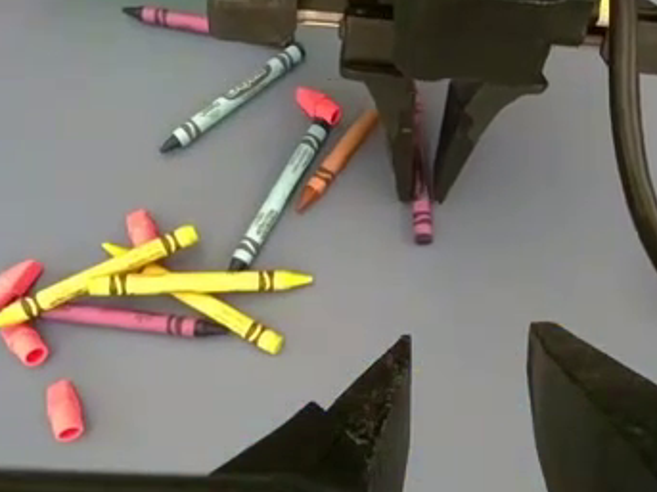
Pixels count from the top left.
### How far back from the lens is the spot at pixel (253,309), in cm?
Approximately 28.1cm.

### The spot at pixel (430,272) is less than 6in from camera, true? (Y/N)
N.

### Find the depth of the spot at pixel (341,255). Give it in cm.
28.9cm.

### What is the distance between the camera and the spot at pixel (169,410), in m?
Maybe 0.266m.

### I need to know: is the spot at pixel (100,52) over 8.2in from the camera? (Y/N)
Y.

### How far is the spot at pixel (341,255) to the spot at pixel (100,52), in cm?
I get 16.7cm.

